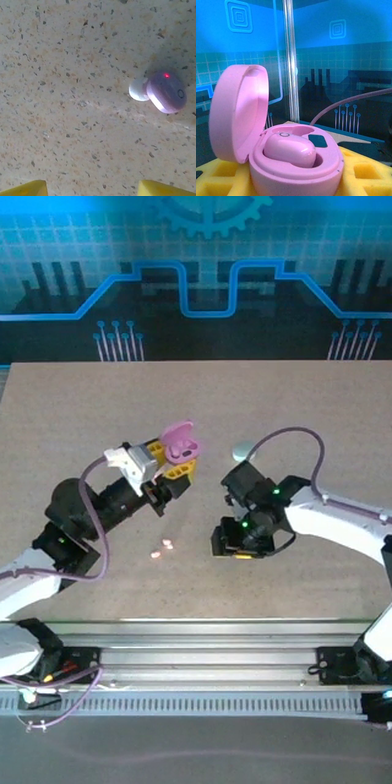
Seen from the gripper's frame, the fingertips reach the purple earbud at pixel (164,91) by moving 3.3 centimetres right, 3.5 centimetres up and 2.6 centimetres forward.
